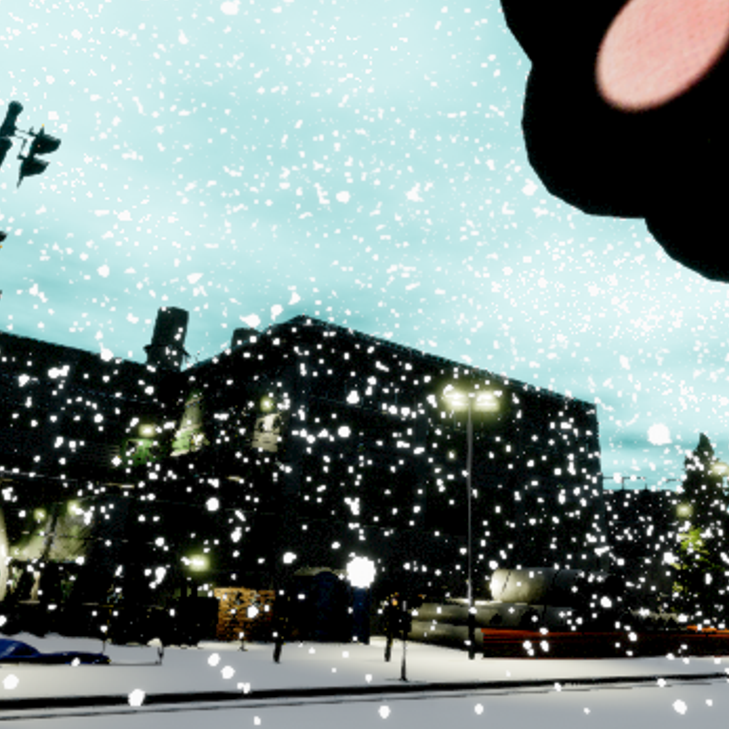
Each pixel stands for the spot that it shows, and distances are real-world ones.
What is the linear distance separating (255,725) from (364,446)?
22704mm

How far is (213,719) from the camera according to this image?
1441 cm

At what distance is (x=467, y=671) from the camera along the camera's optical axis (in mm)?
22782

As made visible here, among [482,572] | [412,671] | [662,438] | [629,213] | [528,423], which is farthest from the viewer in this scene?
[528,423]

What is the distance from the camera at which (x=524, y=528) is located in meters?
42.2

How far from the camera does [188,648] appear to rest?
2566 cm

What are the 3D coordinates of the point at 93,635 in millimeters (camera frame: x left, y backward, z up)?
(10235, -27123, -9940)

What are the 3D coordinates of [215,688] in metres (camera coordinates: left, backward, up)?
(3.32, -16.12, -7.02)

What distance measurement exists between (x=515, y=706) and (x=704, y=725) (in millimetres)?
4432

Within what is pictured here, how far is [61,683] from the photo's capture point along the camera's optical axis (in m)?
15.6

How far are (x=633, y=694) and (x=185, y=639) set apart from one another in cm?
1520

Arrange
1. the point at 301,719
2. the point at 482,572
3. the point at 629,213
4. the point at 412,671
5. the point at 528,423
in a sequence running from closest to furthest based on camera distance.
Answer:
the point at 629,213
the point at 301,719
the point at 412,671
the point at 482,572
the point at 528,423

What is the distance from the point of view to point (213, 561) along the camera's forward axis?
30587 mm

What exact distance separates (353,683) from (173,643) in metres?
10.0

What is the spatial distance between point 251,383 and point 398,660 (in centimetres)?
1891

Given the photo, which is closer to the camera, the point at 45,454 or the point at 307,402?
the point at 307,402

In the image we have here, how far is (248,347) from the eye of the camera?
36.6 meters

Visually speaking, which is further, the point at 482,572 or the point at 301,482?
the point at 482,572

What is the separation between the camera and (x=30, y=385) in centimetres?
4229

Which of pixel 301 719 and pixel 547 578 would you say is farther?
pixel 547 578

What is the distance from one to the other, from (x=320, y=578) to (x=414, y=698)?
43.6 ft

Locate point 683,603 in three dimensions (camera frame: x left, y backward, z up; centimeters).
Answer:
(-2894, -6422, -2109)

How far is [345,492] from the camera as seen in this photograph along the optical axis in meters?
35.3
